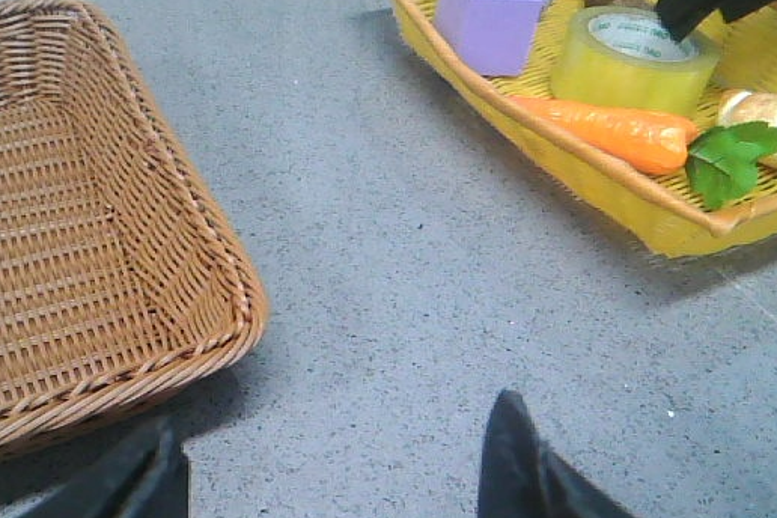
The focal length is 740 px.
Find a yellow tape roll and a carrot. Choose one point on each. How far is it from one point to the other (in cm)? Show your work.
Yellow tape roll: at (621, 59), depth ≈ 51.3 cm
Carrot: at (643, 137), depth ≈ 47.8 cm
Gap across the image ≈ 6.2 cm
Depth gap = 51.3 - 47.8 = 3.5 cm
Distance = √(gap across the image² + depth gap²) = √(6.2² + 3.5²) = 7.1 cm
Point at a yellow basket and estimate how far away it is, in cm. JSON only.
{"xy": [774, 50], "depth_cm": 57.9}
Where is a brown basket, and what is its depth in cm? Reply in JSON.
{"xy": [62, 276], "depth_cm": 39.5}
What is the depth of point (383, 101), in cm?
56.7
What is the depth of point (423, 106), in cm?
56.5
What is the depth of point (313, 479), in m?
0.337
